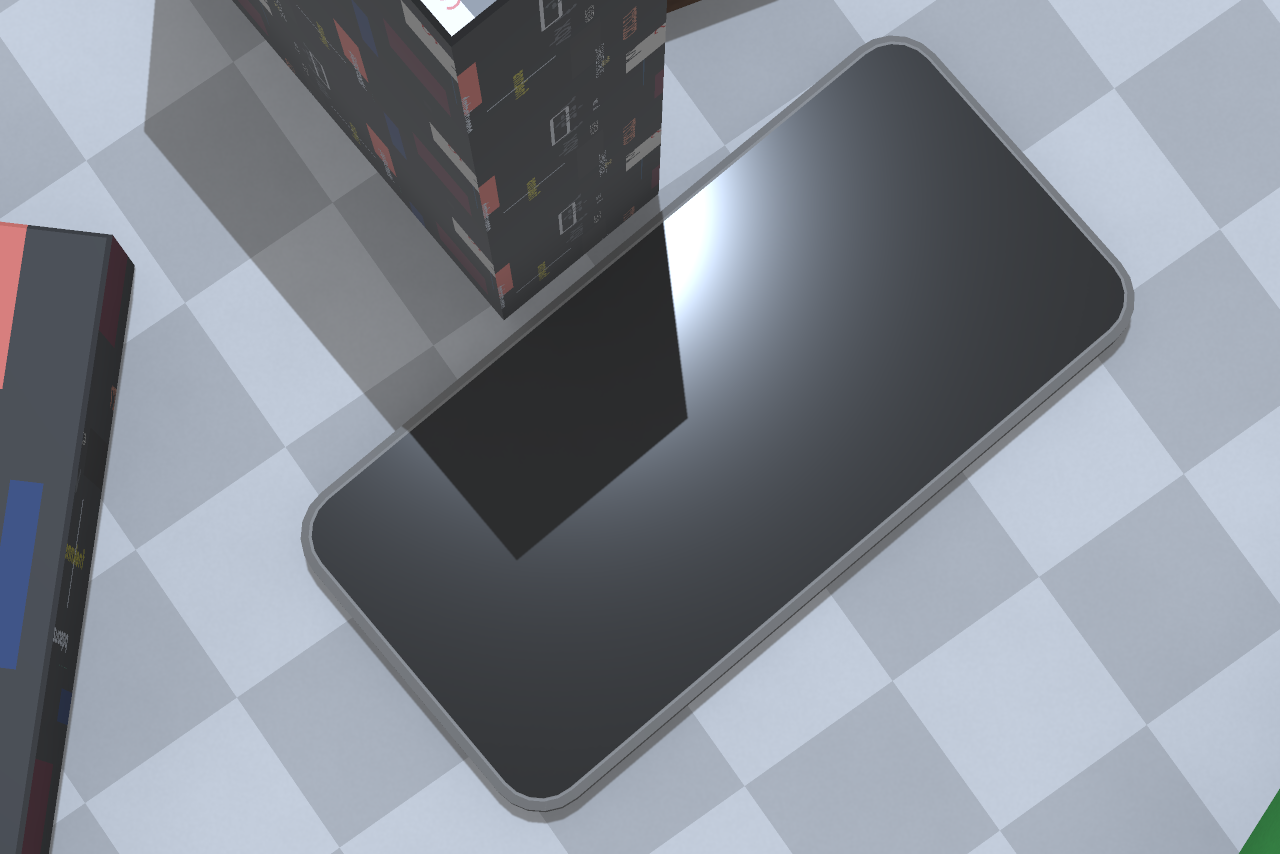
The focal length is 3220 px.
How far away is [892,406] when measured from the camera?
55.4 cm

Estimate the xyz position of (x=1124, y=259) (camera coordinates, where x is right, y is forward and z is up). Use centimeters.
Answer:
(8.5, 56.6, 2.9)

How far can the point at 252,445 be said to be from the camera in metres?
0.560

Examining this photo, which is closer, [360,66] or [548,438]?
[360,66]

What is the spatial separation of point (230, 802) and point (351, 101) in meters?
0.122

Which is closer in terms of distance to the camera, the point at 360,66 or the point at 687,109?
the point at 360,66

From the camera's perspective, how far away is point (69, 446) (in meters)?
0.534

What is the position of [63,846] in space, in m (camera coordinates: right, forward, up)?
(-0.098, 0.549, -0.071)

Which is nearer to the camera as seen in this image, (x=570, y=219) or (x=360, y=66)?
(x=360, y=66)

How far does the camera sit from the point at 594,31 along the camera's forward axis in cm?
43.7

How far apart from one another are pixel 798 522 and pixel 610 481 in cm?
3.3

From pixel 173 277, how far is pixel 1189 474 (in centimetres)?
18.1

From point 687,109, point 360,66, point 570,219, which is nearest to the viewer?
point 360,66

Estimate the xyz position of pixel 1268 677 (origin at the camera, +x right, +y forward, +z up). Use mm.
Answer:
(108, 555, -43)

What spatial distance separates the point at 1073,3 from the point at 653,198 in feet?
0.272

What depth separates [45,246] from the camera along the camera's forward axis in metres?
0.539

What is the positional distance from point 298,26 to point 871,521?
129 mm

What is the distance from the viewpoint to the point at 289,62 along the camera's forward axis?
56.4cm

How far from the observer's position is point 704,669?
54.6 cm

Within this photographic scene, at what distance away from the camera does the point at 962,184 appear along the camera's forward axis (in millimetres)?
560

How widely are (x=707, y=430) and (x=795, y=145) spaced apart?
5.3 cm

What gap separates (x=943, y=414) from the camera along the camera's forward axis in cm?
55.3

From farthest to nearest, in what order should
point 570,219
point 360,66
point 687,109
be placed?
point 687,109 > point 570,219 > point 360,66
